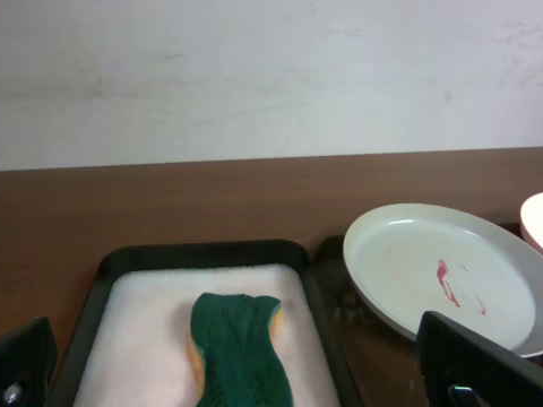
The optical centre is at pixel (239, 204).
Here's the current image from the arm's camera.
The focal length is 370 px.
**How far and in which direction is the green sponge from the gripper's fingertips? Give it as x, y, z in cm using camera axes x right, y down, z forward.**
(-0.1, 5.4, 18.3)

